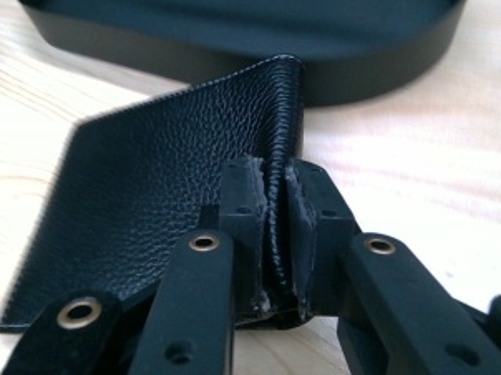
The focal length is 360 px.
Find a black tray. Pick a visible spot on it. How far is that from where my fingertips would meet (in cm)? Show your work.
Where the fingertips would meet: pixel (270, 196), depth ~ 11.2 cm
Black tray: pixel (184, 29), depth ~ 22.7 cm
Forward = object depth - fingertip depth = 22.7 - 11.2 = 11.5 cm
Right of the fingertips ~ -4.5 cm
Down from the fingertips ~ -9.9 cm
Total distance = sqrt(forward**2 + right**2 + down**2) = sqrt(11.5**2 + (-4.5)**2 + (-9.9)**2) = 15.8 cm
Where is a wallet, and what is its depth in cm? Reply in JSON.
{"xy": [135, 193], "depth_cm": 12.8}
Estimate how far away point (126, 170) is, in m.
0.139
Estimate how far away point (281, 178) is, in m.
0.100
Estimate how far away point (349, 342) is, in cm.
7.0
